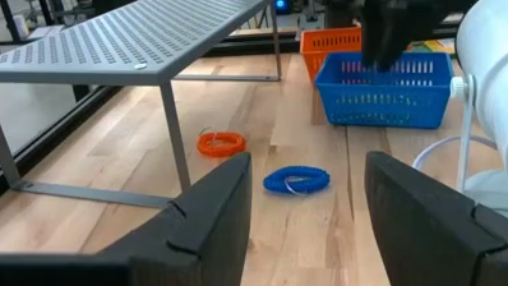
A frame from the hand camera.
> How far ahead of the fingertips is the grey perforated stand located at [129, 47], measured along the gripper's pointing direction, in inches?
Around 11.4 inches forward.
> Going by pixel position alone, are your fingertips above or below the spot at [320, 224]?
In the camera image, the fingertips are above the spot at [320, 224].
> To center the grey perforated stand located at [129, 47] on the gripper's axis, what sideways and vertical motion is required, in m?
Move the gripper 0.149 meters left and 0.037 meters down.
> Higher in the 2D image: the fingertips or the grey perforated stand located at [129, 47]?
The grey perforated stand located at [129, 47] is higher in the 2D image.
